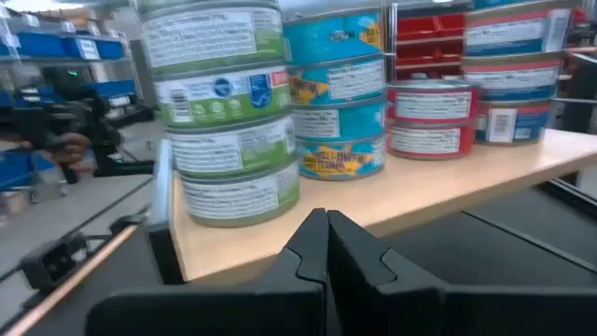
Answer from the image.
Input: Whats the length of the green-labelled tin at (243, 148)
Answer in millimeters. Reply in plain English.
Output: End to end, the green-labelled tin at (243, 148) spans about 80 millimeters.
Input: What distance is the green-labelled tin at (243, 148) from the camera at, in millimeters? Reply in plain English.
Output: From the viewpoint of this photo, the green-labelled tin at (243, 148) is 182 millimeters away.
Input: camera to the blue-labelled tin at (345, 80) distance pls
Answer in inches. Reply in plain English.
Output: From where the picture was taken, the blue-labelled tin at (345, 80) is about 8.6 inches away.
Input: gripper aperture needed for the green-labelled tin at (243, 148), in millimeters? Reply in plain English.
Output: The green-labelled tin at (243, 148) measures 31 millimeters across.
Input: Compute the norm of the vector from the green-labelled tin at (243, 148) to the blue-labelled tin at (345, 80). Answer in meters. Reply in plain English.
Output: A straight line from the green-labelled tin at (243, 148) to the blue-labelled tin at (345, 80) would be 0.092 meters long.
